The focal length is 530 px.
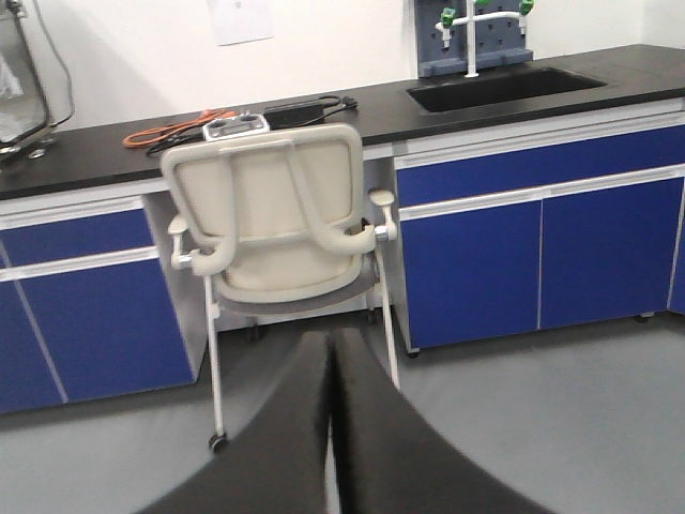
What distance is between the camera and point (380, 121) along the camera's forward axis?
1.437m

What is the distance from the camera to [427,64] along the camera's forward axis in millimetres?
1889

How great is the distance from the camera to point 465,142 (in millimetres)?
1348

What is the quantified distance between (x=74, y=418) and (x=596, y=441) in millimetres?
1483

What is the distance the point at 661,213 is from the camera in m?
1.461

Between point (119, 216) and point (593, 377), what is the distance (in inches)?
53.66

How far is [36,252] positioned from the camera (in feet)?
4.572

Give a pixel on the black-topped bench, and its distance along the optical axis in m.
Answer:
(642, 63), 1.619 m

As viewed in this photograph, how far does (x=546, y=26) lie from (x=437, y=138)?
0.910 metres

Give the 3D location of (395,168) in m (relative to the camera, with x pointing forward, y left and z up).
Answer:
(1.371, -0.173, 0.166)

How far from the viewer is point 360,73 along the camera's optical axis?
1.930 m

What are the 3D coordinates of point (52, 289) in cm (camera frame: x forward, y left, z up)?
(144.0, 74.5, -15.4)

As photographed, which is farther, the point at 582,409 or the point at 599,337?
the point at 599,337

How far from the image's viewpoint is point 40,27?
1.776m

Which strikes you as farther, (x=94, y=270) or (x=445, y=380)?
(x=445, y=380)

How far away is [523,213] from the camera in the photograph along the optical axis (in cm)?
144.0

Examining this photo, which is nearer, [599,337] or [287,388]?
[287,388]

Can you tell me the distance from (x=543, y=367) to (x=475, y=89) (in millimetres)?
895
